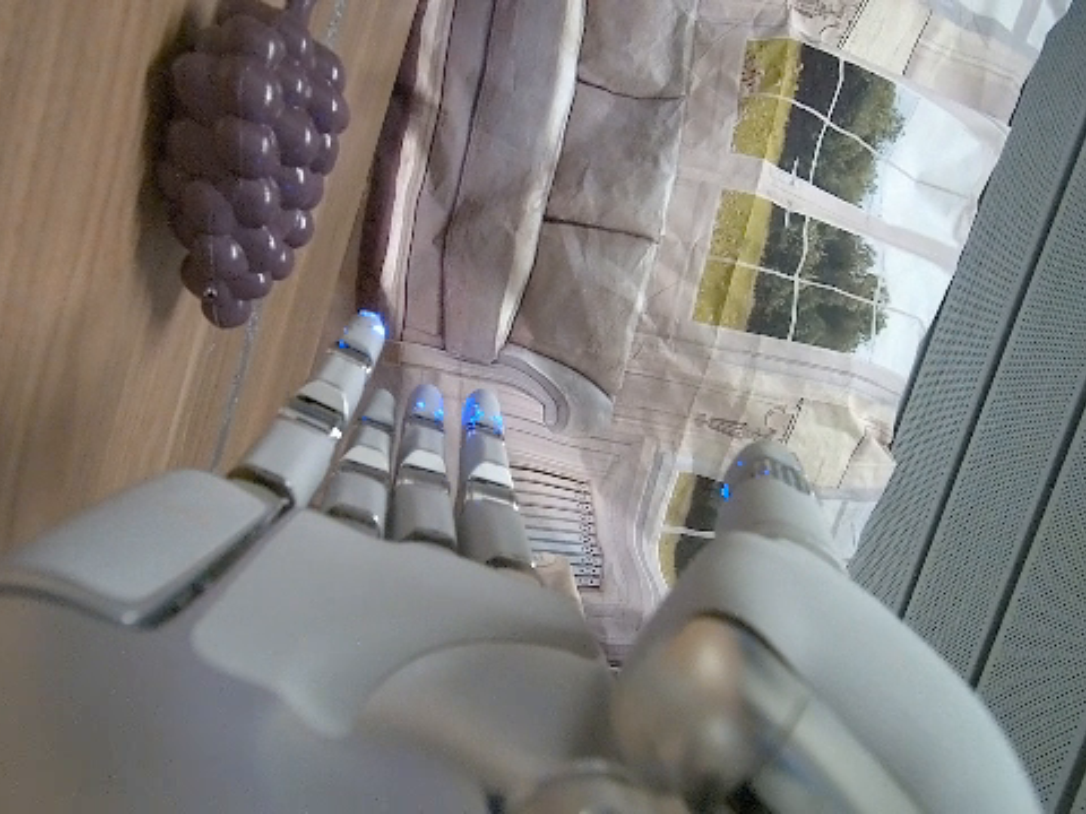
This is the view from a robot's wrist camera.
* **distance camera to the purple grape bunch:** 18.6 centimeters.
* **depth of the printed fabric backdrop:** 62.3 centimeters.
